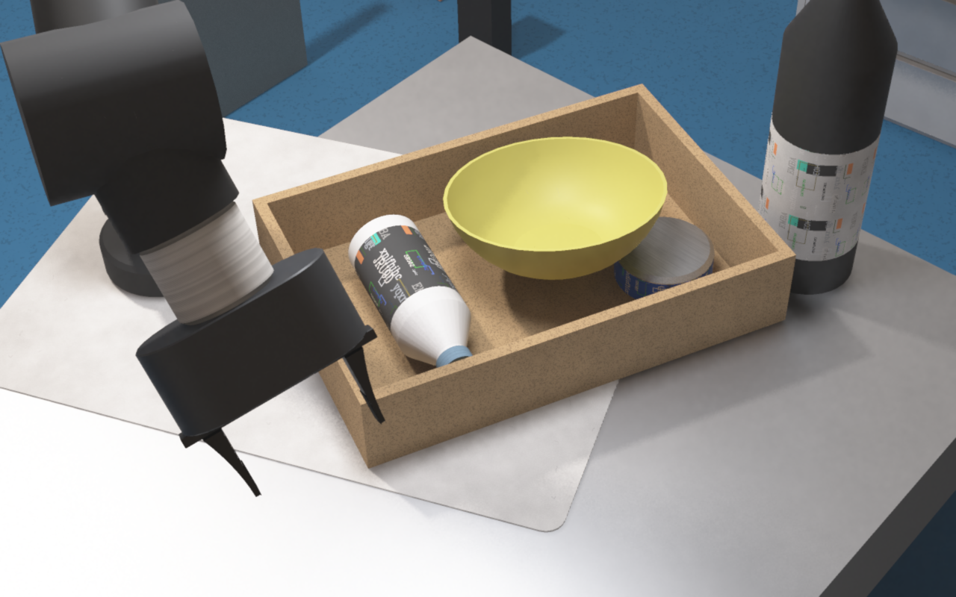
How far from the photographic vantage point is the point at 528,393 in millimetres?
1196

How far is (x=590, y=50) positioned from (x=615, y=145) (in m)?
1.664

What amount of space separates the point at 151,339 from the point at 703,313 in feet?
1.844

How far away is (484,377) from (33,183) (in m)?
1.754

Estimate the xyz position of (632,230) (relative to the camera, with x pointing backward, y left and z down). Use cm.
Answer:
(-120.9, -12.4, -5.5)

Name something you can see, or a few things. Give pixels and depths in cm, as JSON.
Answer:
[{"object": "bottle", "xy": [411, 290], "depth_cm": 121.9}, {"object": "bowl", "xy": [556, 205], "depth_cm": 134.6}]

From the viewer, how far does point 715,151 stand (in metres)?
2.717

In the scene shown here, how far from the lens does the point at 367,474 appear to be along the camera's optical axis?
1.169m

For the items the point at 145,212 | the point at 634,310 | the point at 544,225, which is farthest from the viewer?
the point at 544,225

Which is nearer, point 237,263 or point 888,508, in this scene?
point 237,263

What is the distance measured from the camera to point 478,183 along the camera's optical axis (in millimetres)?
1328

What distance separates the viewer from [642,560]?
1107 millimetres

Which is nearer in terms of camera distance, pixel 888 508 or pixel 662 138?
pixel 888 508

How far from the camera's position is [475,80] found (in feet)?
5.041

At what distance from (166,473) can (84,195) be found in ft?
1.535

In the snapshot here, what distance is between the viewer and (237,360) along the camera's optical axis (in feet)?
2.501

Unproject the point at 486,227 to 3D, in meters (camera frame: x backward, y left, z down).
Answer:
(-1.315, -0.007, -0.062)

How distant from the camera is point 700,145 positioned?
2730 mm
